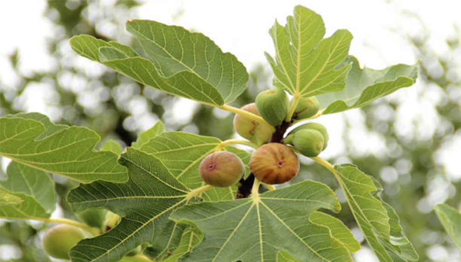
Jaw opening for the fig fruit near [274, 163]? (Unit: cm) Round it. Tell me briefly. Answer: 4 centimetres wide.
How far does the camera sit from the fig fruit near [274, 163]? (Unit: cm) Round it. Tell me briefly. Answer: The depth is 71 centimetres.
